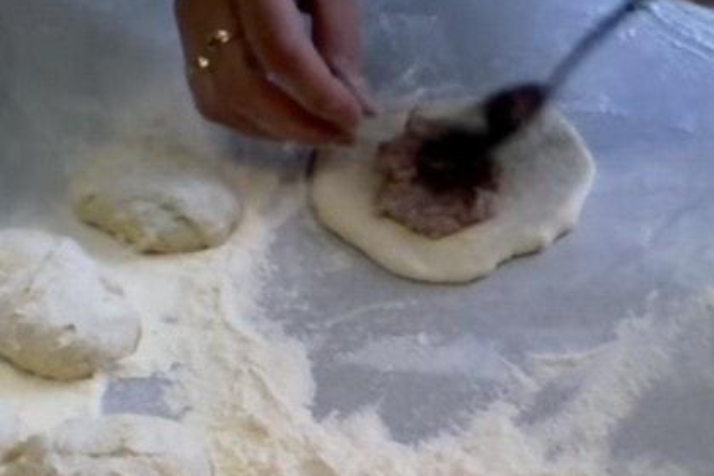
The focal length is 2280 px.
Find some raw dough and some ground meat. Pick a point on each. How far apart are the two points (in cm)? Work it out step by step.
Raw dough: at (483, 244), depth ≈ 109.0 cm
Ground meat: at (430, 197), depth ≈ 109.8 cm
Difference across the image ≈ 3.4 cm
Depth difference = 109.8 − 109.0 = 0.8 cm
Straight-line distance = √(difference across the image² + depth difference²) = √(3.4² + 0.8²) = 3.5 cm
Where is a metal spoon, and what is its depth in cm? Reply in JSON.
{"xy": [527, 99], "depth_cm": 111.6}
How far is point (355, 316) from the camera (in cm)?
107.3
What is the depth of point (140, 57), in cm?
120.5
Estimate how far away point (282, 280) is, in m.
1.087
